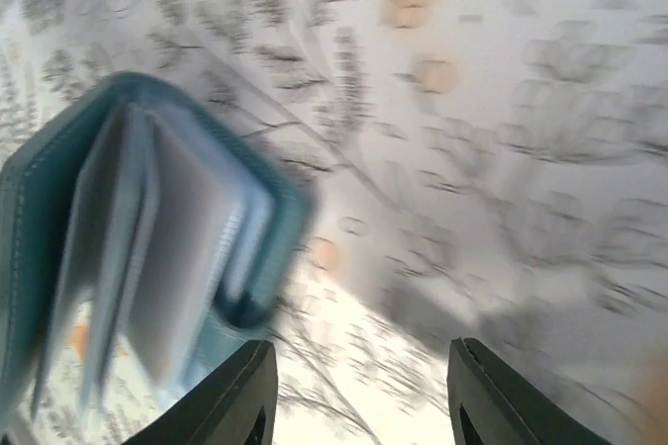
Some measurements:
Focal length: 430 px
- wrist camera: gripper needs up or down to point at the blue card holder located at x=35, y=188?
1: down
2: up
- 2
- Is the gripper currently to the right of the blue card holder located at x=35, y=188, so that it must move left?
1: Yes
2: No
- 1
- Looking down the gripper's axis, how far ahead of the tips is the blue card holder located at x=35, y=188?
- 22 mm.
